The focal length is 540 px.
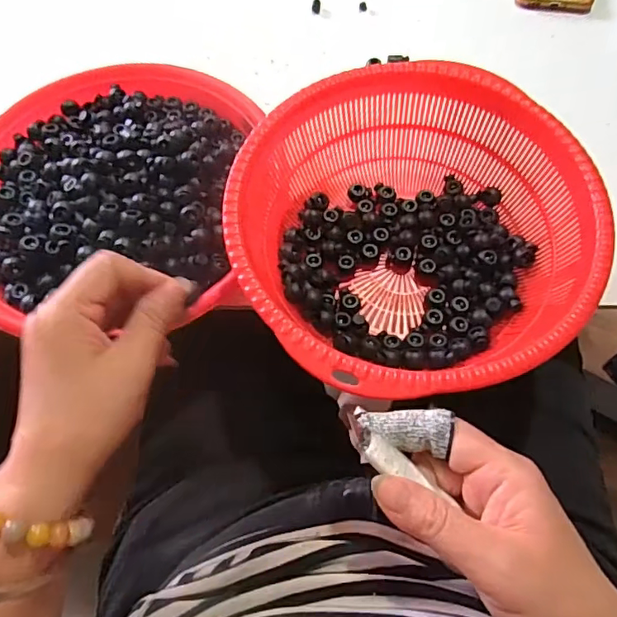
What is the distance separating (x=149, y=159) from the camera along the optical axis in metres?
0.41

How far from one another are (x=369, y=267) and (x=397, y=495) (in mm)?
204

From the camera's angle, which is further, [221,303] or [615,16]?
[615,16]

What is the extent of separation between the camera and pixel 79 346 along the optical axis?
0.26 meters

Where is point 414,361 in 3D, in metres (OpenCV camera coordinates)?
(0.069, 0.034, 0.349)

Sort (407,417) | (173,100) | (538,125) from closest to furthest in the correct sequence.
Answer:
(407,417), (538,125), (173,100)

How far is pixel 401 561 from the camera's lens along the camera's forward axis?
278 mm

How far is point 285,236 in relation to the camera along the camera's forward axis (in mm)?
390

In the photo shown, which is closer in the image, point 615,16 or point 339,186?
point 339,186

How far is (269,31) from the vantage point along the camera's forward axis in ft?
1.72

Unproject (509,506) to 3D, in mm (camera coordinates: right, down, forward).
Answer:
(86, 85, 230)

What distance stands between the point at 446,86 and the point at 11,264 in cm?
33.1

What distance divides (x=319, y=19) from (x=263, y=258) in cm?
31.2

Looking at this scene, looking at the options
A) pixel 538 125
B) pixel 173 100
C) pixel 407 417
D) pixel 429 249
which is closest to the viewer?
pixel 407 417

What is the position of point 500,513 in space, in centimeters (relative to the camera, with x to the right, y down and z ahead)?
(8.3, 8.8, 23.2)

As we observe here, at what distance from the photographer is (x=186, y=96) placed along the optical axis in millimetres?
470

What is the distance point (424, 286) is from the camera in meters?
0.39

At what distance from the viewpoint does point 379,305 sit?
0.39m

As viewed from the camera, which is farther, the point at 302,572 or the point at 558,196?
the point at 558,196

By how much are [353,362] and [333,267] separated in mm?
118

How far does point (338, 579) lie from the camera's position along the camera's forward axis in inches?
10.89

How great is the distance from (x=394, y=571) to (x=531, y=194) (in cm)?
26.7

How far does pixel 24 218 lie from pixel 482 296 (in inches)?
13.20
